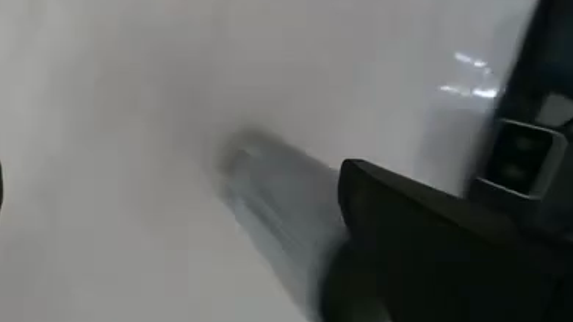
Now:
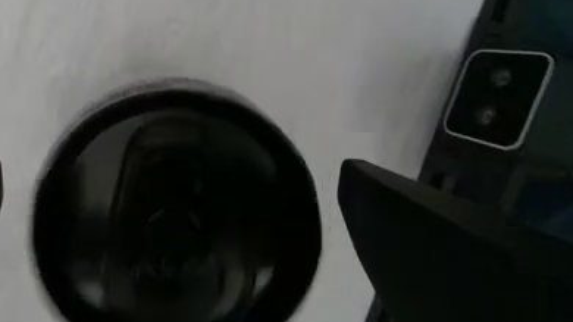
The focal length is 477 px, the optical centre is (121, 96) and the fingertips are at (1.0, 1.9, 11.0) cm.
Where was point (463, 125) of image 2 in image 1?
[493, 176]
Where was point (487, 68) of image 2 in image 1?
[512, 134]
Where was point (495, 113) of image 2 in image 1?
[518, 169]
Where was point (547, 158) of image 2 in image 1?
[566, 208]
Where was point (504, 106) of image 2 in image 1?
[526, 165]
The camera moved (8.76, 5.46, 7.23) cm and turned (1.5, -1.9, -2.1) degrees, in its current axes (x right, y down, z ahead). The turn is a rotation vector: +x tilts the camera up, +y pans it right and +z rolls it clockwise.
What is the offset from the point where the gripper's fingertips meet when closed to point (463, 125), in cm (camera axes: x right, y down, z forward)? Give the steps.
Same point in image 1: (493, 176)
Lens distortion: small
Corrected for the turn = (493, 176) rotated by (-1.5, 1.9, 2.1) degrees = (518, 206)
Shift in y = 206 - 125 = 81 px
Pixels from centre = 206 - 96 = 110 px
Depth = (focal length * move down - pixels from centre * move ahead) / shift = (477 * 5.46 - 110 * 7.23) / 81 = (2604.42 - 795.3) / 81 = 1809.12 / 81 = 22.3 cm
Right of the camera ~ 16.2 cm
Down from the camera ~ 1.4 cm
From the fingertips = (right, down, depth) - fingertips = (16.2, 1.4, 22.3) - (1.0, 1.9, 11.0) = (15.2, -0.5, 11.3) cm
Would closing now pinch that exact spot? no
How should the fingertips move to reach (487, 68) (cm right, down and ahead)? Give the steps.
Same point in image 1: (512, 134)
Lens distortion: small
Corrected for the turn = (512, 134) rotated by (-1.5, 1.9, 2.1) degrees = (538, 163)
Shift in y = 163 - 68 = 95 px
Pixels from centre = 163 - 96 = 67 px
Depth = (focal length * move down - pixels from centre * move ahead) / shift = (477 * 5.46 - 67 * 7.23) / 95 = (2604.42 - 484.41) / 95 = 2120.01 / 95 = 22.3 cm
Right of the camera ~ 17.3 cm
Down from the camera ~ -1.3 cm
From the fingertips = (right, down, depth) - fingertips = (17.3, -1.3, 22.3) - (1.0, 1.9, 11.0) = (16.3, -3.2, 11.3) cm
Would closing now pinch that exact spot? no
